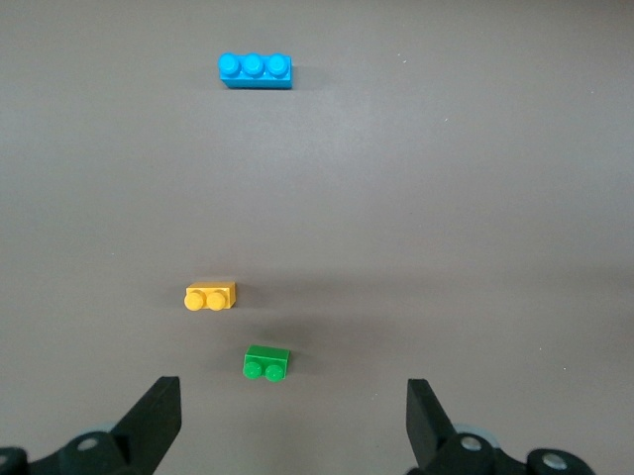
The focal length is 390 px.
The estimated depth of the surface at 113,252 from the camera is five hundred seventy-seven millimetres.
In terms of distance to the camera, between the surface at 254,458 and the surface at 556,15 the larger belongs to the surface at 254,458.
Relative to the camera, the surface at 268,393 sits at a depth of six hundred eight millimetres.
